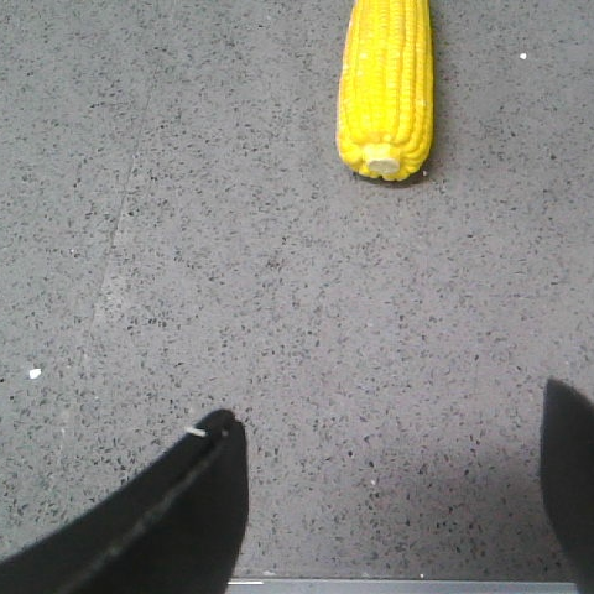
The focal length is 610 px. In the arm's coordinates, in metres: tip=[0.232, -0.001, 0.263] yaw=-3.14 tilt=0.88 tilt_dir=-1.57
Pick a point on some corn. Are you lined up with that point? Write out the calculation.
Corn: pixel (385, 102)
Where the gripper would land if it went straight down: (404, 550)
Offset right in the picture ≈ -0.004 m
Offset up in the picture ≈ 0.204 m
Picture right, in the arm's axes = (cos(yaw), sin(yaw)) = (cos(-3.14), sin(-3.14)) = (-1.000, -0.002)
Picture up, in the arm's axes = (-sin(yaw), cos(yaw)) = (0.002, -1.000)
Move = offset right × picture right + offset up × picture up = -0.004 × (-1.000, -0.002) + 0.204 × (0.002, -1.000) = (0.004, -0.204) m
Goal = tip + move = (0.232, -0.001) + (0.004, -0.204) = (0.236, -0.205) m
Distance to move = √(0.004² + (-0.204)²) = 0.204 m
Lined up (within 0.02 m)? 0.204 ≥ 0.02, so no
